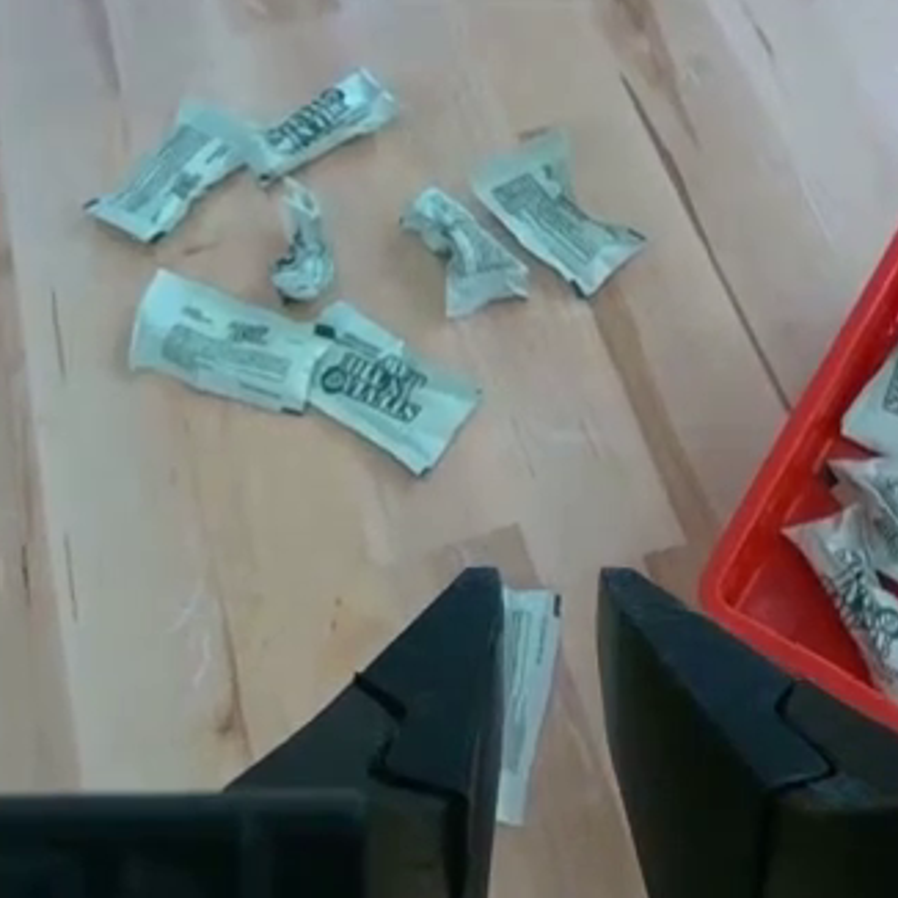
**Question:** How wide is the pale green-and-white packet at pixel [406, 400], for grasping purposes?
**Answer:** The pale green-and-white packet at pixel [406, 400]: about 3.0 centimeters.

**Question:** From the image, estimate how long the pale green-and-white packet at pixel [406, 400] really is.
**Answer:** It comes to about 4.8 centimeters.

